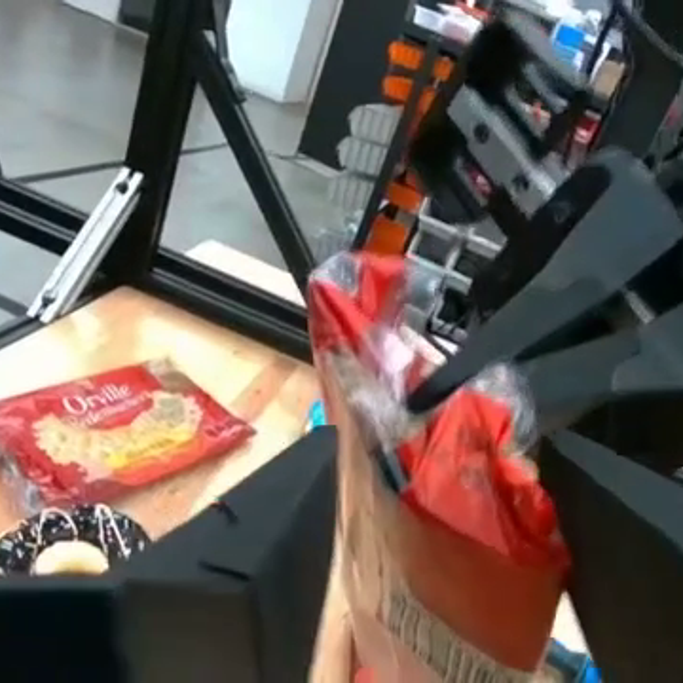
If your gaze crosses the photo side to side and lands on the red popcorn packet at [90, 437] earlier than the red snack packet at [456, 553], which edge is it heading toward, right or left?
right
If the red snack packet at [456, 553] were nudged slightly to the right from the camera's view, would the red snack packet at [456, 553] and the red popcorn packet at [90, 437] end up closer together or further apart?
further apart
